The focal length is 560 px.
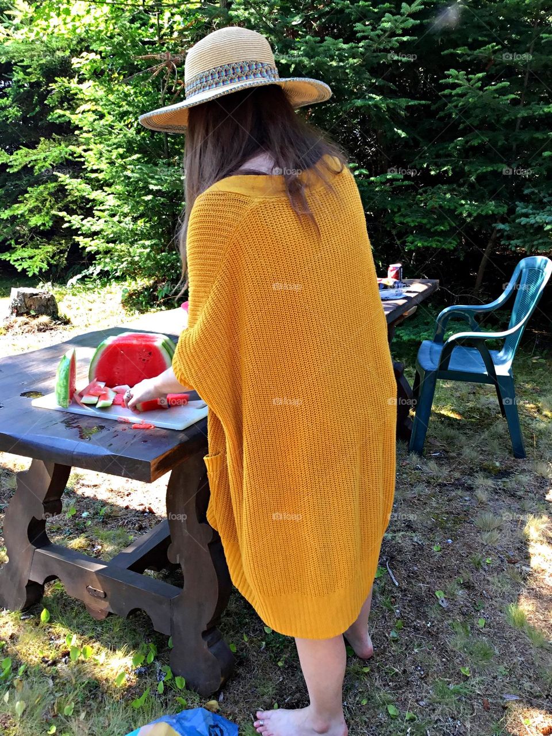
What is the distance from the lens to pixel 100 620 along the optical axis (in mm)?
2158

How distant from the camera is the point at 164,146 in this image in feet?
19.9

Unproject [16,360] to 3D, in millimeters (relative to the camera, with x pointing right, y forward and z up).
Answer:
(-1008, 2170, 30)

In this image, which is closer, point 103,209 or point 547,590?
point 547,590

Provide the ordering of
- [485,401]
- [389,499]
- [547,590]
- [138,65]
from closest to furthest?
[389,499] → [547,590] → [485,401] → [138,65]

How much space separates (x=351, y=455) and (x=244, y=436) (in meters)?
0.28

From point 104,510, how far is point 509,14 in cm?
512

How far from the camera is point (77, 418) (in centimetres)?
164

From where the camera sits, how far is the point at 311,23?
5.29 metres

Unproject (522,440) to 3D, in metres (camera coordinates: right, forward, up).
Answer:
(1.57, 3.55, -0.46)

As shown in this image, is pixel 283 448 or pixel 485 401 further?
pixel 485 401

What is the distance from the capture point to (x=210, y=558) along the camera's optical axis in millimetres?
1800

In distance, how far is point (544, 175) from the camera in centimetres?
498

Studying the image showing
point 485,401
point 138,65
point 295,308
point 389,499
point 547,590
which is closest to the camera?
point 295,308

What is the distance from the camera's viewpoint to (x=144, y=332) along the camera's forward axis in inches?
91.0

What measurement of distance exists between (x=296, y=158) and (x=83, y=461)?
3.08ft

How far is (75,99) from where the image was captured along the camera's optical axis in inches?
304

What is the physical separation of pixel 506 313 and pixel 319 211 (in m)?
4.59

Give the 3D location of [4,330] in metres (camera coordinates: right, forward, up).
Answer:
(-2.87, 5.91, 0.40)

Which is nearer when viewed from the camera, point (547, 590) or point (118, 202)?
point (547, 590)

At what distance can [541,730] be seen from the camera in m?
1.73

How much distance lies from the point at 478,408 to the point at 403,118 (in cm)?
291

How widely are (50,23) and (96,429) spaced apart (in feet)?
21.7
